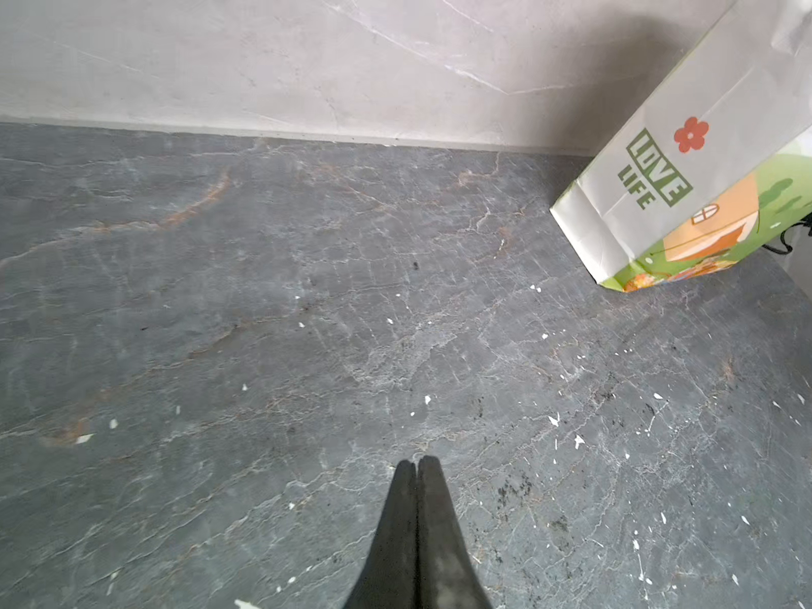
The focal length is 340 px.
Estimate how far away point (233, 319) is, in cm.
26.2
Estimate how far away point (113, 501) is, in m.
0.19
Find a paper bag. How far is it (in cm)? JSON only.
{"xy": [769, 121], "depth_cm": 27.4}
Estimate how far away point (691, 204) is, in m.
0.32
